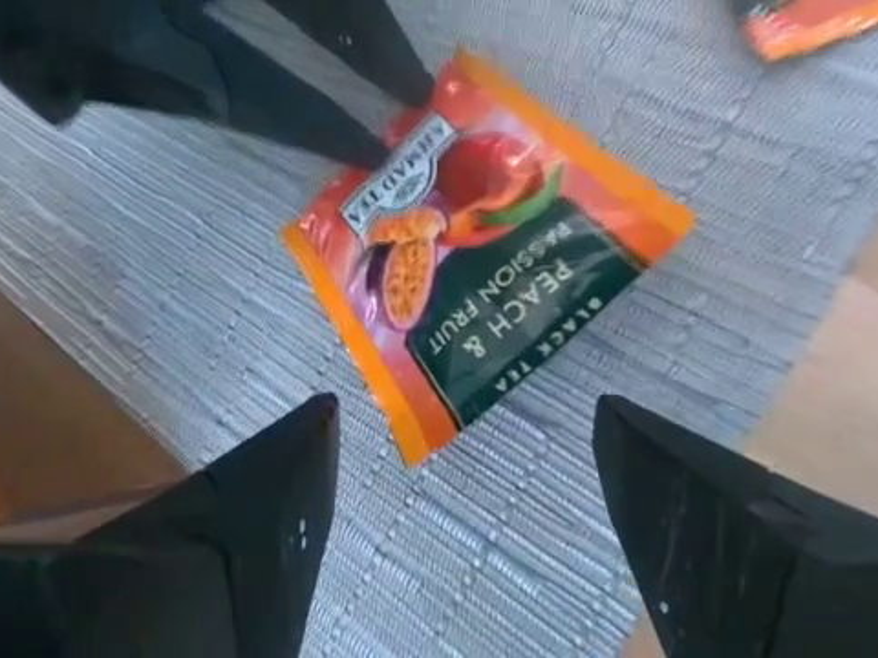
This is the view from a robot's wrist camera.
Question: The logo at (399, 183) within 100 millimetres of the fingers' ends?
1: No
2: Yes
Answer: 2

